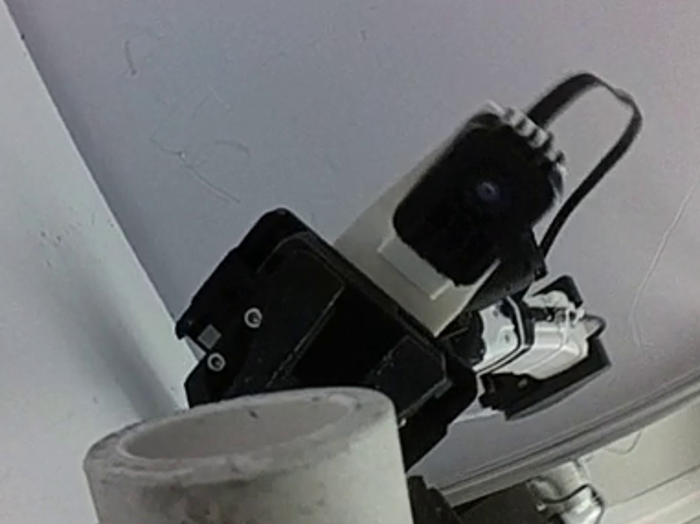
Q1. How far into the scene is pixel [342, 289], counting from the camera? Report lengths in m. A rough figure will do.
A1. About 0.19 m

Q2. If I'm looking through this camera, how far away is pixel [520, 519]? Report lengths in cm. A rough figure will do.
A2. About 154 cm

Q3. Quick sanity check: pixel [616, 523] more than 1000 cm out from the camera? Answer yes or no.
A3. No

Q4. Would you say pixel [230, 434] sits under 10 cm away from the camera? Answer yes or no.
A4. Yes

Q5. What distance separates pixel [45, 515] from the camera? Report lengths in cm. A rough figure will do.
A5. About 45 cm

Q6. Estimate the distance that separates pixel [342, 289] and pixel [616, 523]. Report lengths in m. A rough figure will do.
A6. About 6.37 m

